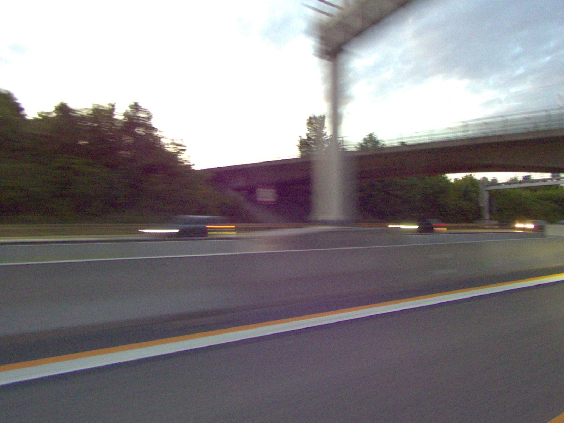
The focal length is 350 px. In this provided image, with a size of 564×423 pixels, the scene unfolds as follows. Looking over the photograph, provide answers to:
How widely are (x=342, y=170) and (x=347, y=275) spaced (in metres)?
3.44

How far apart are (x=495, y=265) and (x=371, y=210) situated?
40.6m

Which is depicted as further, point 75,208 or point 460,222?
point 460,222

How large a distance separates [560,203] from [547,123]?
5706cm

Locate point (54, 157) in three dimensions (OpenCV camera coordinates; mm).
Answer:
(-20616, -4653, 30801)

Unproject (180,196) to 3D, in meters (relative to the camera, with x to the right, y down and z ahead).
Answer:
(-10.19, -1.45, 34.59)

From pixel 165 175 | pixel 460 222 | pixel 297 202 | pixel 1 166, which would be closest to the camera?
pixel 1 166

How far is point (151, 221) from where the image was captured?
31574mm

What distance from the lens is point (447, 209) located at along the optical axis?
2113 inches

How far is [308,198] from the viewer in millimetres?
47019

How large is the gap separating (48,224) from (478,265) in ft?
99.2

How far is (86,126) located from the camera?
3140 cm

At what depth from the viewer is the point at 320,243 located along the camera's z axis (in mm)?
8048

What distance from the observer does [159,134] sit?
36199 millimetres

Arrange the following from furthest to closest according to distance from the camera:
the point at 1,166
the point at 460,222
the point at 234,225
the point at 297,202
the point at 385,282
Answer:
1. the point at 460,222
2. the point at 297,202
3. the point at 1,166
4. the point at 234,225
5. the point at 385,282

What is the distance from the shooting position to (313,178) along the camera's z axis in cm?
4473

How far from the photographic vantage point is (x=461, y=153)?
29203mm

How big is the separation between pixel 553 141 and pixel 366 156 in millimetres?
13456

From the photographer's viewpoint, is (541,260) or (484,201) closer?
(541,260)

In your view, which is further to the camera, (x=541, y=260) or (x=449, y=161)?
(x=449, y=161)

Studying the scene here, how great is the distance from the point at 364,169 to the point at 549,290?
28.3 metres

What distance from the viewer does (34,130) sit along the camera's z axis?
107 ft

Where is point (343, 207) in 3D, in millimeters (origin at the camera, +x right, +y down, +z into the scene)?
(1603, -104, 9161)
